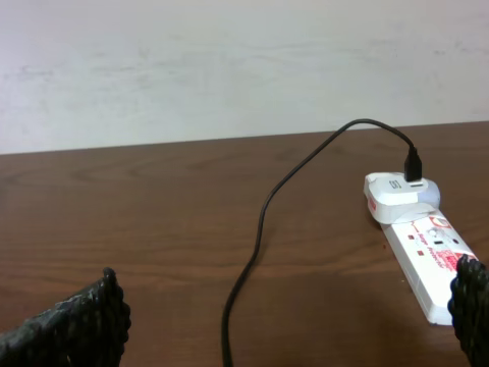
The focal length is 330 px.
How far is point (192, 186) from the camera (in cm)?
47.9
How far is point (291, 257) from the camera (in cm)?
34.3
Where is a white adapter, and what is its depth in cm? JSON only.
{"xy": [429, 246], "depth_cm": 30.1}
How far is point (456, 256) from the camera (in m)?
0.289
